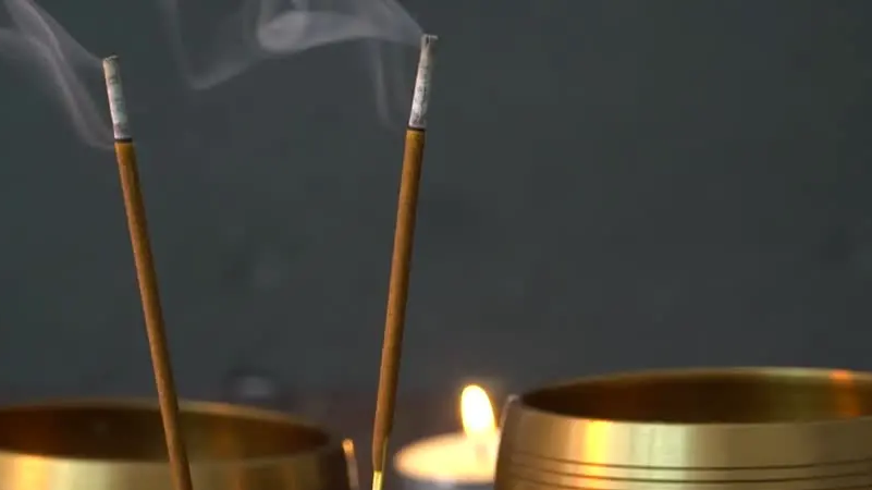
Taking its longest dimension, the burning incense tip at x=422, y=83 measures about 2 cm.
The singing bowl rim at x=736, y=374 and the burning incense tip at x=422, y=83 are 22 cm apart.
